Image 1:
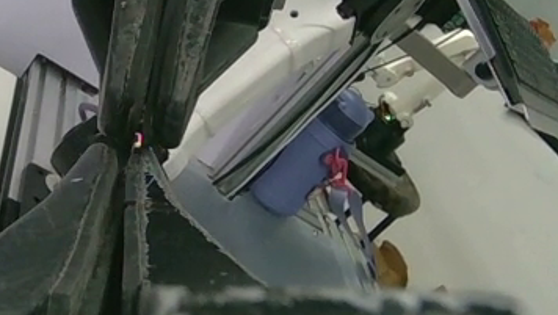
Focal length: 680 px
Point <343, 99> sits 0.923 metres from the camera.
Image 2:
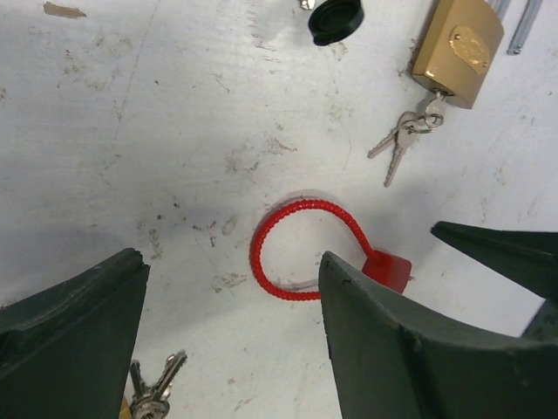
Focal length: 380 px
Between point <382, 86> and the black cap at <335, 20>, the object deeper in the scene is point <382, 86>.
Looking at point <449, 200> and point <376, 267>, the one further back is point <449, 200>.
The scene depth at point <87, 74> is 0.128 metres.
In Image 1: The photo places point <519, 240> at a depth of 2.681 metres.
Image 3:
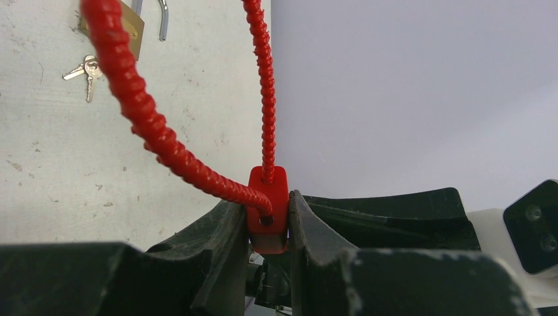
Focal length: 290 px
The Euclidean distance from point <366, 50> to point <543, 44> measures 0.368 metres.
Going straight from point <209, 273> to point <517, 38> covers 0.838 metres.
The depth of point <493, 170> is 0.670 metres.
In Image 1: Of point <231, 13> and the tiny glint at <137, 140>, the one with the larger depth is point <231, 13>.
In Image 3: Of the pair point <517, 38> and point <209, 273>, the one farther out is point <517, 38>.
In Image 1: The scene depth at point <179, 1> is 0.144 metres.
